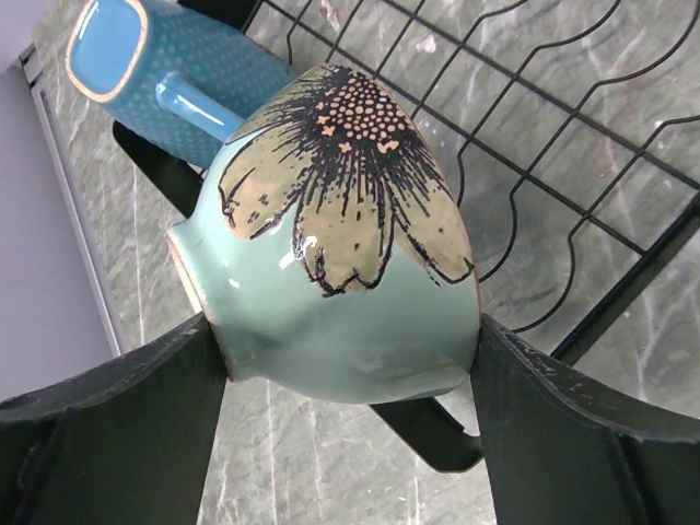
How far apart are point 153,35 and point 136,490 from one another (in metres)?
0.193

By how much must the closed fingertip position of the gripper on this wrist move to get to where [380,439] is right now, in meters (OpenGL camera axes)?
(0.018, -0.092, -0.144)

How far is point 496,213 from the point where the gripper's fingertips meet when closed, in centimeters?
14.6

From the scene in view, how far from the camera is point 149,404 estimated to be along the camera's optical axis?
9.1 cm

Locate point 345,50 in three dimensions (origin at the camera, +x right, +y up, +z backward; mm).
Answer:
(-3, 130, -290)

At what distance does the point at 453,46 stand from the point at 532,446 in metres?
0.249

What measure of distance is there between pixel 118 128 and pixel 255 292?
235 millimetres

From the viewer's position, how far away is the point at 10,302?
409 millimetres

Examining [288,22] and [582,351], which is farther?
[288,22]

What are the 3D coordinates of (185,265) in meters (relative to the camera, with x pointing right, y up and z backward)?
(-0.044, -0.001, -0.129)

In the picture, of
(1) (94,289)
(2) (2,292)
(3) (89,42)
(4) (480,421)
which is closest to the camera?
(4) (480,421)

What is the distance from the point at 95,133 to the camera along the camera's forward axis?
429 millimetres

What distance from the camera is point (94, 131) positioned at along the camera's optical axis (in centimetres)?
43.0

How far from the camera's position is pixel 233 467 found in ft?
1.144

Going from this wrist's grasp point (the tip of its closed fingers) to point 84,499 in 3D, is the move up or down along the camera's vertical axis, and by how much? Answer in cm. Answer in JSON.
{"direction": "down", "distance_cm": 1.7}

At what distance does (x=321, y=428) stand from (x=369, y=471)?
4.2 cm

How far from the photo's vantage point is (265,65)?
0.844 feet

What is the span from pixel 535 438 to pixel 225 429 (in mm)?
307

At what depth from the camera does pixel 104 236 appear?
42.0 centimetres

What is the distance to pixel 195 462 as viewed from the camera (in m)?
0.115

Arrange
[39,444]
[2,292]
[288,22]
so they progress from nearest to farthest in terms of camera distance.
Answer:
[39,444] → [288,22] → [2,292]

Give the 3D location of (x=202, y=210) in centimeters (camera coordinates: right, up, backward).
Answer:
(-4.0, 1.4, -13.2)

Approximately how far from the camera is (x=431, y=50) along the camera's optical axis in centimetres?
28.1

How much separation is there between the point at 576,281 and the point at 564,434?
18.8 cm

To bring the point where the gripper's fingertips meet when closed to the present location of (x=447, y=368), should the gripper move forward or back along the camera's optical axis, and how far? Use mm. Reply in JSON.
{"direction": "back", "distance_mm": 24}

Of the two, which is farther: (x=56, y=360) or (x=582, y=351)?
(x=56, y=360)

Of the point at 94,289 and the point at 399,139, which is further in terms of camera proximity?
the point at 94,289
